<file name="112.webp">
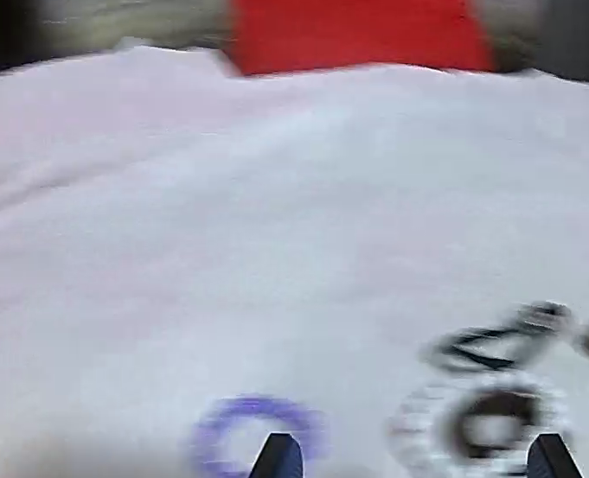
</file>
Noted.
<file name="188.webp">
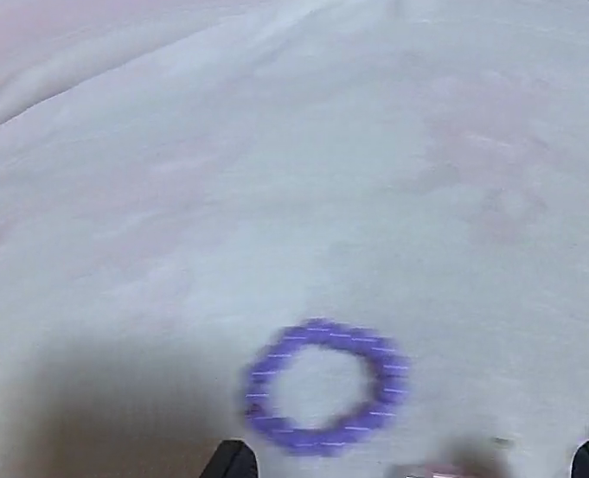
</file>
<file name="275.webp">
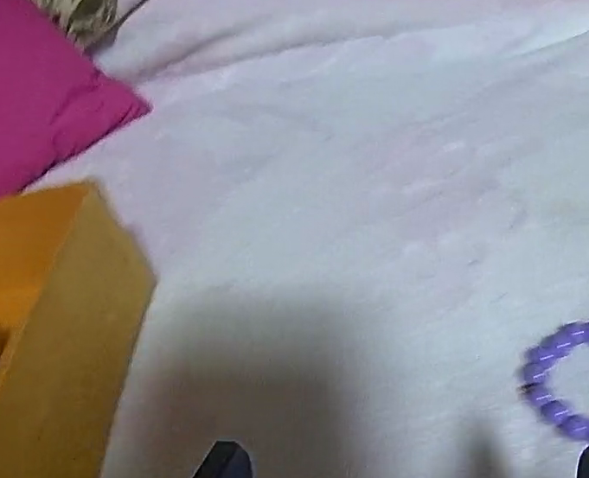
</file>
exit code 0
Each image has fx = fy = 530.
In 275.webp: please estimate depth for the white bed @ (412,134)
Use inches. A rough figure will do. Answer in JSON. {"result_in": 12}
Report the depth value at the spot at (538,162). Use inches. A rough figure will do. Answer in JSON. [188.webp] {"result_in": 9}
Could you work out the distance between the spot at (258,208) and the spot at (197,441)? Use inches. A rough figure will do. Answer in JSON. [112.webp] {"result_in": 8}
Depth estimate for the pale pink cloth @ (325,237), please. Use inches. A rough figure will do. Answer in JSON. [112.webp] {"result_in": 14}
